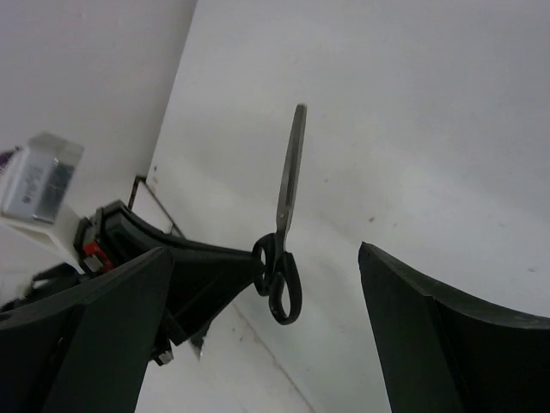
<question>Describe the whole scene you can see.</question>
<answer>A pair of scissors with black handles and a grey blade is seen against a pale, slightly speckled surface. A black tapered device with a small red part reaches in from the left, its tip at the scissors' handles. Two dark gripper fingers are at the bottom left and bottom right, and a blurry pale box-shaped object is at the far left.</answer>
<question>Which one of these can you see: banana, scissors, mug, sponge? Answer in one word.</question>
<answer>Scissors</answer>
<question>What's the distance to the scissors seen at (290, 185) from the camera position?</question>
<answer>237 millimetres</answer>
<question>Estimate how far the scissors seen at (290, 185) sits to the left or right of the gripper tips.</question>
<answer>15 millimetres right</answer>
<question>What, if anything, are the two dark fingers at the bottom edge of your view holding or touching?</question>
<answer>Nothing</answer>
